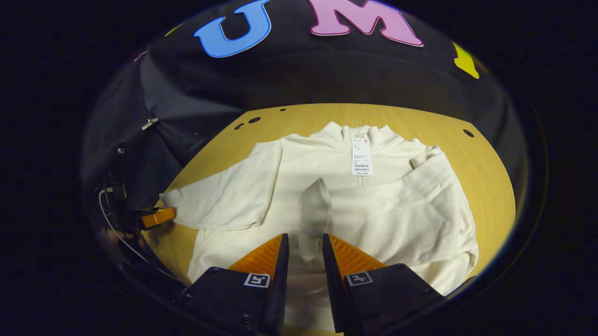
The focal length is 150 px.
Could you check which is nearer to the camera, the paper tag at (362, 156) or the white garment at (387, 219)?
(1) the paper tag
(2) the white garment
2
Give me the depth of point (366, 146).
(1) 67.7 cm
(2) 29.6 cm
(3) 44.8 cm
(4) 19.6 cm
2
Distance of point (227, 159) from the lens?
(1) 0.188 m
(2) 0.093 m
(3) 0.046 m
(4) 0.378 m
4
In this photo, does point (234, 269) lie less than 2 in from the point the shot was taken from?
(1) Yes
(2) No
2
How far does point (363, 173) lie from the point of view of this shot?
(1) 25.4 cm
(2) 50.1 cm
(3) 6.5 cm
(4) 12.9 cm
1
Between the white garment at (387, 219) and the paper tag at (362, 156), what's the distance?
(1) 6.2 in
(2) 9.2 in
1
